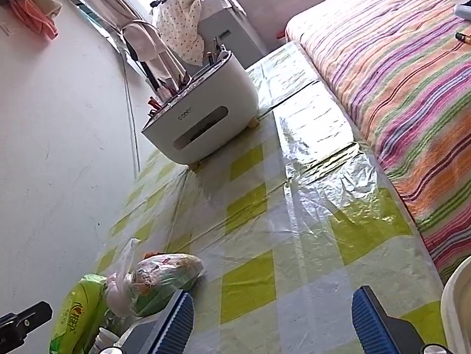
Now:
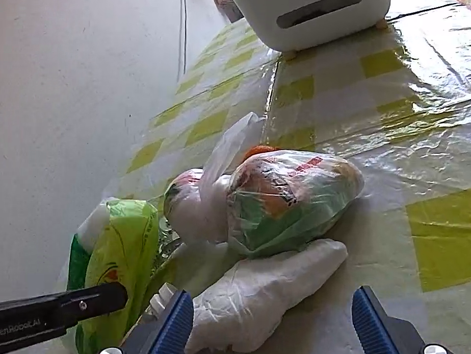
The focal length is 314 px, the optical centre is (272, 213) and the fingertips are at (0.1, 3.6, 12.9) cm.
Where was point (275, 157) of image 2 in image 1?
[147, 261]
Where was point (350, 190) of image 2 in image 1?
[190, 272]
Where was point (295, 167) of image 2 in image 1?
[155, 266]
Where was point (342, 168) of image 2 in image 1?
[183, 261]
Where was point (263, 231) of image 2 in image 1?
[140, 303]
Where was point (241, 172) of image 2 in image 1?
[133, 272]
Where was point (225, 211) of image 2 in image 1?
[130, 295]
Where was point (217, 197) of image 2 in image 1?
[125, 288]
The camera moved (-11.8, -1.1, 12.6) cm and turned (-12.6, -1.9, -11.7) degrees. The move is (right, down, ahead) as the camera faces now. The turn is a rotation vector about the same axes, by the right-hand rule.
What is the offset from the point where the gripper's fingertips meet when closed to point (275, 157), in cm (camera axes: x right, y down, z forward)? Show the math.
In image 1: (147, 261)
Lens distortion: too large to triangulate
Depth by eye: about 17.4 cm
Right of the camera = (x - centre x) * depth / focal length = (275 - 272) * 17.4 / 314 = 0.2 cm
Down from the camera = (y - centre y) * depth / focal length = (157 - 213) * 17.4 / 314 = -3.1 cm
From the fingertips = (right, down, depth) - fingertips = (0.2, -3.1, 17.4) - (0.1, 3.6, 12.9) = (0.1, -6.7, 4.5) cm
Between the fingers? no
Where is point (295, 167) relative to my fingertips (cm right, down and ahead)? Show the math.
In image 1: (155, 266)
Lens distortion: too large to triangulate
Depth by eye: about 16.6 cm
Right of the camera = (x - centre x) * depth / focal length = (295 - 272) * 16.6 / 314 = 1.2 cm
Down from the camera = (y - centre y) * depth / focal length = (167 - 213) * 16.6 / 314 = -2.4 cm
From the fingertips = (right, down, depth) - fingertips = (1.2, -2.4, 16.6) - (0.1, 3.6, 12.9) = (1.1, -6.0, 3.7) cm
Between the fingers? no
